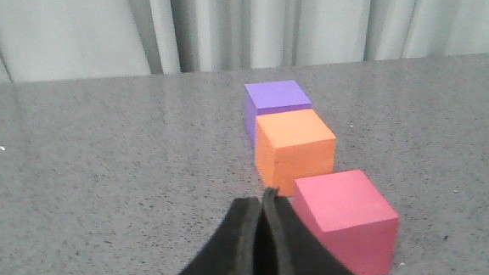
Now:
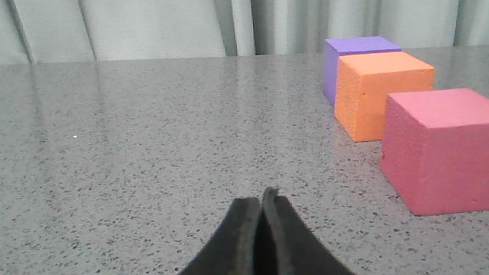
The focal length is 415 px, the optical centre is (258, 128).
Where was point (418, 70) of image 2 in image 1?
[322, 140]
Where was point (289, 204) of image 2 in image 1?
on the gripper
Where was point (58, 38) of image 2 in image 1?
out of view
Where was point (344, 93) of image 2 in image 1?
[262, 150]
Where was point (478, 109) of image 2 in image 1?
[365, 203]
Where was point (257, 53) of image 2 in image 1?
[182, 67]
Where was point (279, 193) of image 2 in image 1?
hidden
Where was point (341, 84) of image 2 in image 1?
[259, 141]
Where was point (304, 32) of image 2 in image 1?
[228, 46]
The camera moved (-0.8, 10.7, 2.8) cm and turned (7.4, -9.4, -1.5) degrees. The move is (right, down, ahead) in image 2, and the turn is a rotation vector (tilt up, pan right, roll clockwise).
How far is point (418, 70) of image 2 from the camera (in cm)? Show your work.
In image 1: (322, 140)
Lens distortion: small
Without the rotation = (322, 140) rotated by (-7.4, 9.4, 1.5) degrees = (394, 199)
Shift in y = 199 - 70 = 129 px
Pixels from centre = 199 - 128 = 71 px
Depth = (focal length * move down - pixels from centre * move ahead) / shift = (415 * 10.7 - 71 * 2.8) / 129 = (4440.5 - 198.8) / 129 = 4241.7 / 129 = 32.9 cm
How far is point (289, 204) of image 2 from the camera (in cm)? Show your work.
In image 1: it moves with the camera, so can't triangulate
Estimated depth ≈ 11.2 cm
